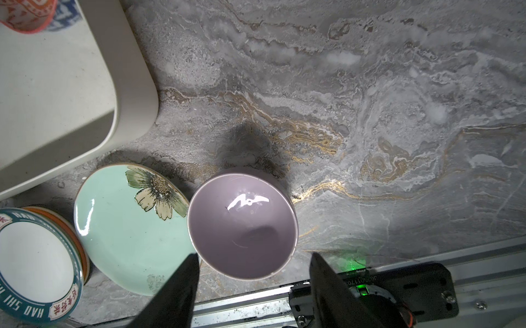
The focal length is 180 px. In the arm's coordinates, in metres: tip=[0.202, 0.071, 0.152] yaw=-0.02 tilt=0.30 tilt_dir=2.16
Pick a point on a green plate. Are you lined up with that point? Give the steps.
Green plate: at (130, 205)
Spot straight below the gripper: (272, 175)
Offset right in the image ~ -0.208 m
Offset up in the image ~ -0.053 m
Image right, in the arm's axes = (cos(yaw), sin(yaw)) = (cos(-0.02), sin(-0.02)) = (1.000, -0.020)
Image up, in the arm's axes = (-sin(yaw), cos(yaw)) = (0.020, 1.000)
Move = offset right * image right + offset up * image up = -0.208 * (1.000, -0.020) + (-0.053) * (0.020, 1.000) = (-0.209, -0.049) m
Goal = tip + move = (0.202, 0.071) + (-0.209, -0.049) = (-0.007, 0.022) m
Distance to move = sqrt((-0.209)**2 + (-0.049)**2) = 0.215 m
Lined up (within 0.02 m)? 0.215 >= 0.02, so no
